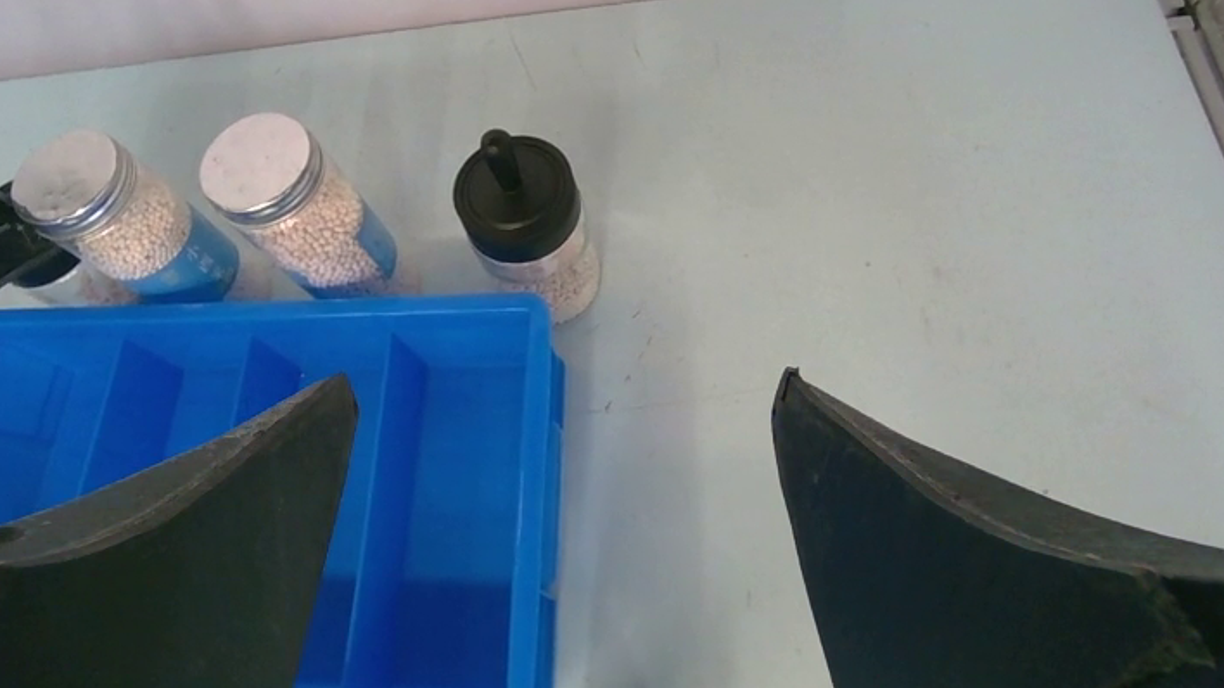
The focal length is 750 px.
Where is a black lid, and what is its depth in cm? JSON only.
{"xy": [517, 203], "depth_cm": 36.3}
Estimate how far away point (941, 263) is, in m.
0.433
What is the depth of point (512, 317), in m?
0.374
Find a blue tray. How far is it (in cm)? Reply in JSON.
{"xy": [75, 393], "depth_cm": 47.9}
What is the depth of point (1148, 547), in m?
0.071
